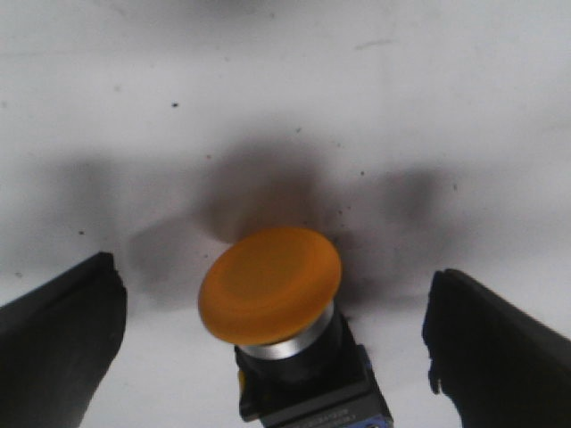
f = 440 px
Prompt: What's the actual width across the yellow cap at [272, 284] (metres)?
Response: About 0.038 m across.

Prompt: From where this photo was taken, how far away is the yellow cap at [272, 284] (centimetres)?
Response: Close to 10.8 cm.

